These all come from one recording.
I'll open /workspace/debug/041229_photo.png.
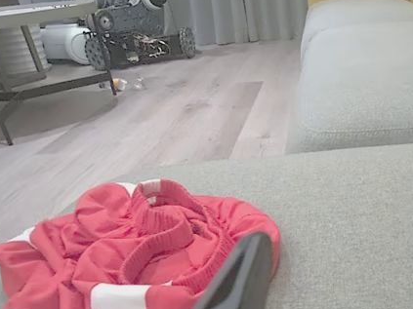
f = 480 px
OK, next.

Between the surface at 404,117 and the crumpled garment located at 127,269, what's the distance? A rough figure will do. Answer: 55 cm.
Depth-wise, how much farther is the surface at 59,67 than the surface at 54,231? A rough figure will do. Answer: 316 cm.
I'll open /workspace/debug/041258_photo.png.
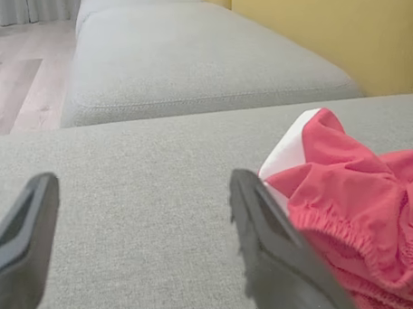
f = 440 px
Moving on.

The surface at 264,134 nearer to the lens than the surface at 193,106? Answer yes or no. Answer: Yes.
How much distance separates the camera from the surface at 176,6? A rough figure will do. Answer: 161 cm.
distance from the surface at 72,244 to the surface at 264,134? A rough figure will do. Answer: 26 cm.
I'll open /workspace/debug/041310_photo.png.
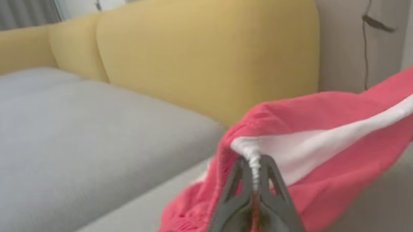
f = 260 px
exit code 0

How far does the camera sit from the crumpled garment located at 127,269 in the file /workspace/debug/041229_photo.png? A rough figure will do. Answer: 34 cm.
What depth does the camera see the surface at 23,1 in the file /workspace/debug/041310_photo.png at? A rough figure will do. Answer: 305 cm.
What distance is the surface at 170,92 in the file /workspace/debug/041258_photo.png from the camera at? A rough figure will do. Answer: 79 cm.
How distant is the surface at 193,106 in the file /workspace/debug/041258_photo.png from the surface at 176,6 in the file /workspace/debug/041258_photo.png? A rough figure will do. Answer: 94 cm.
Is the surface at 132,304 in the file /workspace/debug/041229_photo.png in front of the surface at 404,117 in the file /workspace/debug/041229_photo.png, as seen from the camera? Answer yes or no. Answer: Yes.
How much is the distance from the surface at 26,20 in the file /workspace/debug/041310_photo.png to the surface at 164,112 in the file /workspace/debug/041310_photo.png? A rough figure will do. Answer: 308 cm.
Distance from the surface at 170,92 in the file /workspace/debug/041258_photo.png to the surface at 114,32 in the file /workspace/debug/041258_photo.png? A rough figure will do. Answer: 49 cm.
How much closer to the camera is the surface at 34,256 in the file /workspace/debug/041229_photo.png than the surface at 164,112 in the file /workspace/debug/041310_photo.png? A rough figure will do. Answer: 37 cm.
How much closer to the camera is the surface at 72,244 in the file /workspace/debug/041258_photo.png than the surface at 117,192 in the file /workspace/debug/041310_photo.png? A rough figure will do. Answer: 16 cm.
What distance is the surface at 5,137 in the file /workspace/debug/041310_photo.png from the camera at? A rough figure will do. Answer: 75 cm.
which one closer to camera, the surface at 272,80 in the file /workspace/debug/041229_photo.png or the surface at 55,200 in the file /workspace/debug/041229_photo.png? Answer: The surface at 55,200 in the file /workspace/debug/041229_photo.png.
